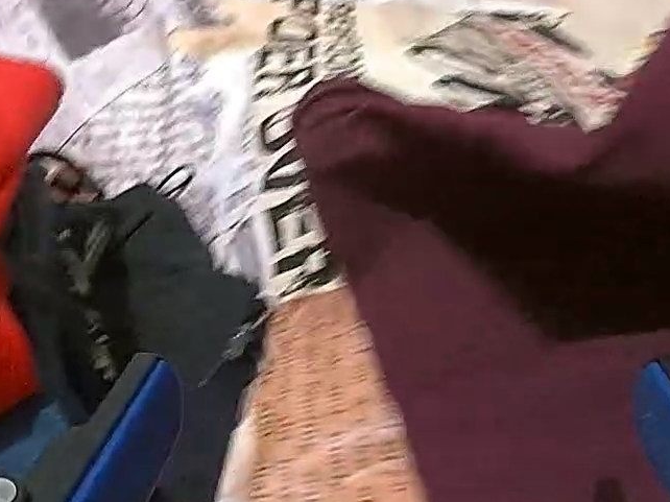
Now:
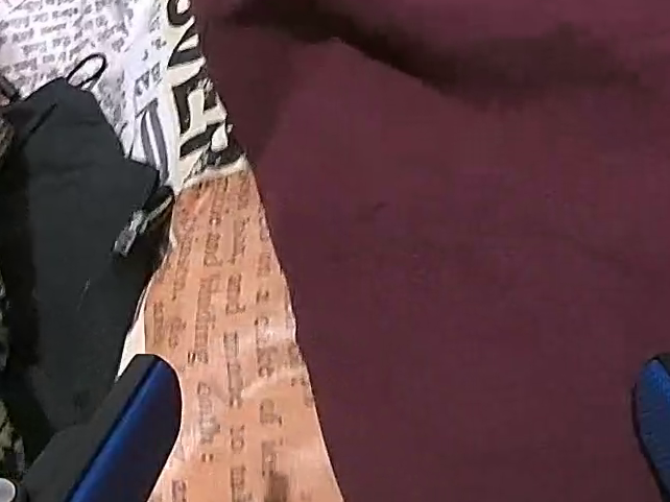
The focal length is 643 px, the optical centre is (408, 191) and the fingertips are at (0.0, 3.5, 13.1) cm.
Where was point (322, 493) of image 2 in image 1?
out of view
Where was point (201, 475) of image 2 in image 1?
out of view
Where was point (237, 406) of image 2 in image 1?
[339, 490]
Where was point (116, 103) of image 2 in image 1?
[205, 214]
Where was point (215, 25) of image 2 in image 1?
[326, 181]
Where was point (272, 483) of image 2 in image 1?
out of view
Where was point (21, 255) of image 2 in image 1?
[125, 349]
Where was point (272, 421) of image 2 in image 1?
out of view
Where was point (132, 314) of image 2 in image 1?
[239, 411]
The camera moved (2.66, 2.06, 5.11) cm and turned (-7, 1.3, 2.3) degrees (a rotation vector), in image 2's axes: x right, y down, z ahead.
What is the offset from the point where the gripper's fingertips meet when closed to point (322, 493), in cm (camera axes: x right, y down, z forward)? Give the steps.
Match in image 1: out of view, so can't triangulate
Estimated depth ≈ 17.0 cm
Right of the camera ≈ -2.5 cm
Down from the camera ≈ 8.7 cm
From the fingertips = (right, down, depth) − fingertips = (-2.5, 8.7, 17.0) − (0.0, 3.5, 13.1) = (-2.5, 5.2, 3.9) cm
Between the fingers? no
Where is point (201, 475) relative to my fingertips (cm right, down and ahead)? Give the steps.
Match in image 1: out of view, so can't triangulate
Estimated depth ≈ 17.8 cm
Right of the camera ≈ -6.4 cm
Down from the camera ≈ 8.8 cm
From the fingertips = (right, down, depth) − fingertips = (-6.4, 8.8, 17.8) − (0.0, 3.5, 13.1) = (-6.4, 5.3, 4.7) cm
Between the fingers? no
